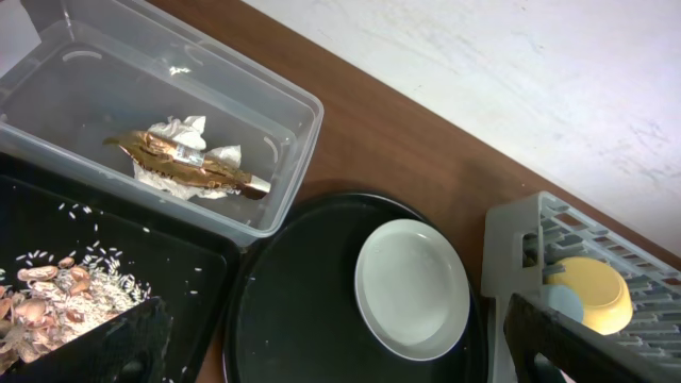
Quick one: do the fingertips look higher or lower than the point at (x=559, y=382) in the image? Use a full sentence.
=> The fingertips are higher in the image.
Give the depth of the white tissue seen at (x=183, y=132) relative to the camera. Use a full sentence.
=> Relative to the camera, the white tissue seen at (x=183, y=132) sits at a depth of 38.1 centimeters.
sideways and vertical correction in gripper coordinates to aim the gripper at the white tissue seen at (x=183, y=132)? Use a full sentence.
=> The sideways and vertical offset from the gripper's axis to the white tissue seen at (x=183, y=132) is 17.6 centimeters to the left and 3.6 centimeters down.
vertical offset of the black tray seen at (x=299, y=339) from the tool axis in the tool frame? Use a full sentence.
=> The gripper's vertical error to the black tray seen at (x=299, y=339), expressed in its own frame, is 26.5 centimeters down.
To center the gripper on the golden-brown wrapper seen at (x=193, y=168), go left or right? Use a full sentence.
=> Relative to the gripper, the golden-brown wrapper seen at (x=193, y=168) is on the left.
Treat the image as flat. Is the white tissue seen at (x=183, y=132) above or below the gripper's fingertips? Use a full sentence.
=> The white tissue seen at (x=183, y=132) appears above the gripper's fingertips in the image.
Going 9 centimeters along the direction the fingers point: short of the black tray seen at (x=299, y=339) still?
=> yes
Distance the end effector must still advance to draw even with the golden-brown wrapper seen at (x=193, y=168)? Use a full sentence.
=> Along the gripper's pointing direction, the golden-brown wrapper seen at (x=193, y=168) lies ahead of the fingertips by 27.7 centimeters.
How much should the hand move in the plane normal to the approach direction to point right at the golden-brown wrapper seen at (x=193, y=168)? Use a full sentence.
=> The sideways and vertical offset from the gripper's axis to the golden-brown wrapper seen at (x=193, y=168) is 16.2 centimeters to the left and 6.9 centimeters down.
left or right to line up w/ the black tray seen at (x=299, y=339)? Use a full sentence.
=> To reach the black tray seen at (x=299, y=339), the hand has to go left.
